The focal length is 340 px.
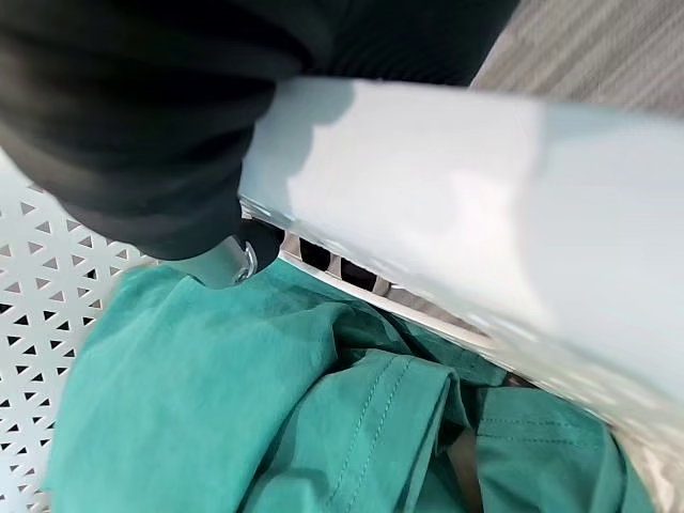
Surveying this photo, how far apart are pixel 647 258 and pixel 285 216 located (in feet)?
0.190

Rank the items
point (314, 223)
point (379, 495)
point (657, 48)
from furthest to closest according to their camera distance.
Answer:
point (657, 48)
point (379, 495)
point (314, 223)

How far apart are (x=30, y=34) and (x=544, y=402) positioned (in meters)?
0.160

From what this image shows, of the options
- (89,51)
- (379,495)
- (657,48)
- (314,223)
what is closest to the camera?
(89,51)

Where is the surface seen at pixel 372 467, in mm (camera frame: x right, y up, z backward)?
(16, -66, -114)

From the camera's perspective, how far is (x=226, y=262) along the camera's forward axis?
3.79 inches

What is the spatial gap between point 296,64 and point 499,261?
0.158 ft

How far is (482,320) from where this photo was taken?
6.4 centimetres

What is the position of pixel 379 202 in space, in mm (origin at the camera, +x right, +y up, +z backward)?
(9, 12, -58)

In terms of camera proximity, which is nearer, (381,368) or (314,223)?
(314,223)

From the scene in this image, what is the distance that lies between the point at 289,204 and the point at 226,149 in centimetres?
1.5

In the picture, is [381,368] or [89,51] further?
[381,368]

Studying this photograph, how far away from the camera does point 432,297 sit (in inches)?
2.68

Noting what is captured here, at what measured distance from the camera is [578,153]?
0.148ft

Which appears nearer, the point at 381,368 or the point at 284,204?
the point at 284,204

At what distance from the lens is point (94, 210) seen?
63 mm

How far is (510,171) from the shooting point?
49 millimetres

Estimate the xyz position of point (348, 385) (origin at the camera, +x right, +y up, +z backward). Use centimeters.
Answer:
(0.9, -4.2, -12.5)

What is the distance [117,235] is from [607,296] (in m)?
0.087

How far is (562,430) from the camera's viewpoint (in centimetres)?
12.4

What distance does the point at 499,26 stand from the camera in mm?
66

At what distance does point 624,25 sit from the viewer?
0.633 metres

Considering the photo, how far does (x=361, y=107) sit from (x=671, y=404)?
6.4cm
